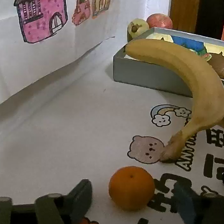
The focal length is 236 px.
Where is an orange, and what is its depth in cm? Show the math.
Position in the image: (131, 188)
Endpoints: (108, 188), (155, 188)
Size in the image = 155 − 108 = 47 px
Actual size ≈ 3.1 cm
Depth = focal length × actual size ÷ size in the image = 236 × 3.1 ÷ 47 = 15.6 cm
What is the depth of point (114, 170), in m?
0.19
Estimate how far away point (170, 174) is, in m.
0.19
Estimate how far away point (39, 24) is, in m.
0.21
